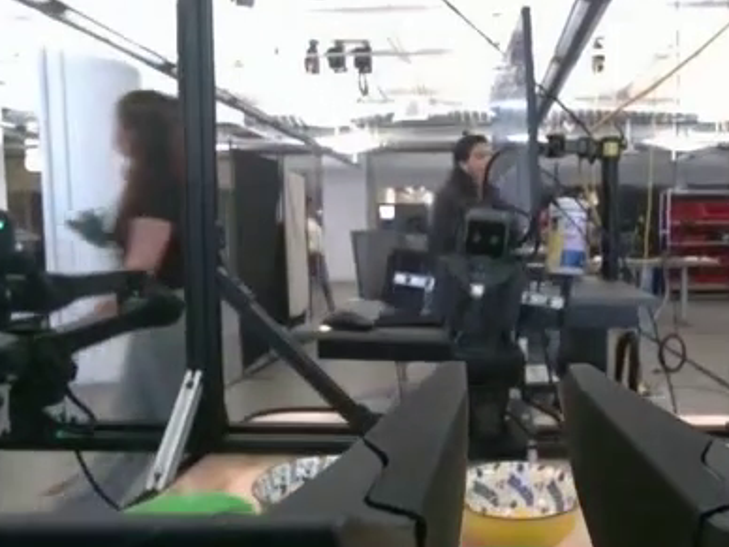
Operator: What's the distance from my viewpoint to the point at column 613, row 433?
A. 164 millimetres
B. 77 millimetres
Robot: B
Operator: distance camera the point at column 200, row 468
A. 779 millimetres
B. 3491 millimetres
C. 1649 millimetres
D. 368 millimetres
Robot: A
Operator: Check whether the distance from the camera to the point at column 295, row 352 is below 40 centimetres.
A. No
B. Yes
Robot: A
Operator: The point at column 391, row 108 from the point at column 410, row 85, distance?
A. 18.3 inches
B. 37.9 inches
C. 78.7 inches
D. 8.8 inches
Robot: D
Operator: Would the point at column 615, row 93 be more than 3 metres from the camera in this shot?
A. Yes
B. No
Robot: A
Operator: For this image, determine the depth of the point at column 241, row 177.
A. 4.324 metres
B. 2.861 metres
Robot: A
